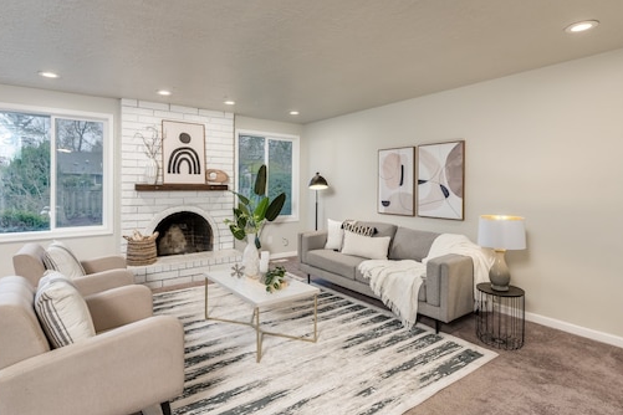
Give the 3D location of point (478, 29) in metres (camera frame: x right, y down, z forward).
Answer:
(1.21, -1.30, 2.44)

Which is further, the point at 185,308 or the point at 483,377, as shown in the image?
the point at 185,308

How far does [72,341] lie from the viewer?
5.18 feet

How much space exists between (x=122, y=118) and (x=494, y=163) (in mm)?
4624

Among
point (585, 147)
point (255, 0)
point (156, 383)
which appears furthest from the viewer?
point (585, 147)

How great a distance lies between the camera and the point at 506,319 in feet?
11.2

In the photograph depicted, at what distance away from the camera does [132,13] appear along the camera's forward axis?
7.12 ft

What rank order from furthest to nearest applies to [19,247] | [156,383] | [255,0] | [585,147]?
[19,247] > [585,147] > [255,0] > [156,383]

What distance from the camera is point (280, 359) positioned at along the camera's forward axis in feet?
8.35

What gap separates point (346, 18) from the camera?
2269 mm

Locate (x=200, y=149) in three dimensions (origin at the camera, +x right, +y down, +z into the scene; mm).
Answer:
(-1703, -887, 5045)

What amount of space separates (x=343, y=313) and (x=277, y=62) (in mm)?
2566

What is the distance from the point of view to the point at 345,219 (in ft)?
18.1

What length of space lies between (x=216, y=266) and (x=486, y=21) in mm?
4167

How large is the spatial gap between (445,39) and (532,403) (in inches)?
102

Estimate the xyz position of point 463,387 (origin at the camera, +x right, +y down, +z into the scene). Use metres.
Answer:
(1.01, 1.20, 2.27)

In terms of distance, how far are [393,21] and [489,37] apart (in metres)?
0.84

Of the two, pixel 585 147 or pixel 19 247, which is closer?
pixel 585 147

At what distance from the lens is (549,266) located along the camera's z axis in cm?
328

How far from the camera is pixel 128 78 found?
3.55 metres

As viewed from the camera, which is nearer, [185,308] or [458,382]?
[458,382]

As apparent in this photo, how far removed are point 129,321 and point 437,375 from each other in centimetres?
217

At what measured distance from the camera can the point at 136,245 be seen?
4.28 metres
